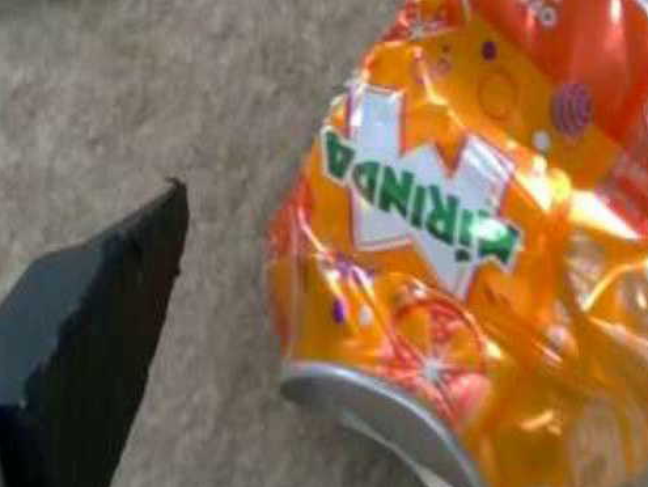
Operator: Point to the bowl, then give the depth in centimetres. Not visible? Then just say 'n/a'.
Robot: n/a
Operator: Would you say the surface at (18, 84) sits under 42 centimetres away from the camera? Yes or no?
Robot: Yes
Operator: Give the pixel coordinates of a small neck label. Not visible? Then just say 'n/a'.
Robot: n/a
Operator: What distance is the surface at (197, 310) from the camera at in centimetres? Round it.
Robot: Around 17 centimetres
